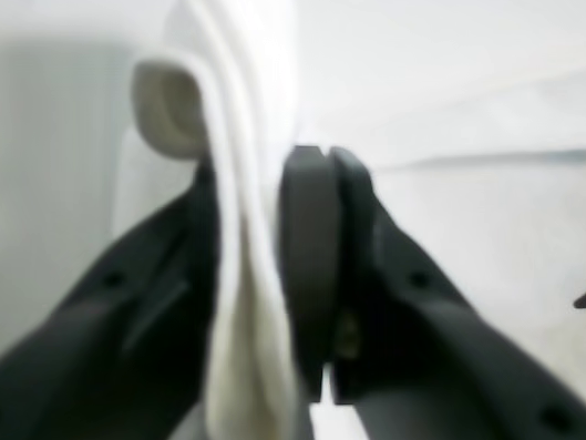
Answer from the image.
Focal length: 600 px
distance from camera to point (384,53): 19 centimeters
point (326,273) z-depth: 9 centimeters
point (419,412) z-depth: 8 centimeters
